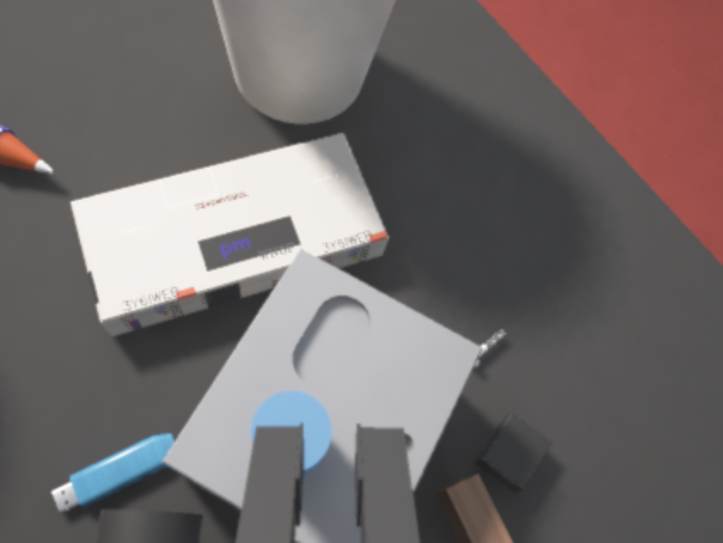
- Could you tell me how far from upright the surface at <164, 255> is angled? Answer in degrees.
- ~90°
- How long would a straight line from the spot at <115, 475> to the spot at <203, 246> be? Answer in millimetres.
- ~85 millimetres
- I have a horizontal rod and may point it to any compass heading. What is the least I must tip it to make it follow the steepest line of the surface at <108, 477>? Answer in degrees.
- ~1°
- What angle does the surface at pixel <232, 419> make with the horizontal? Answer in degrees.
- ~0°
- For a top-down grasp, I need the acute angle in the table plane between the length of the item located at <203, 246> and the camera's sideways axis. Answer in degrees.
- ~21°
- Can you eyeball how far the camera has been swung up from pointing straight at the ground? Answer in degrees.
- ~25°
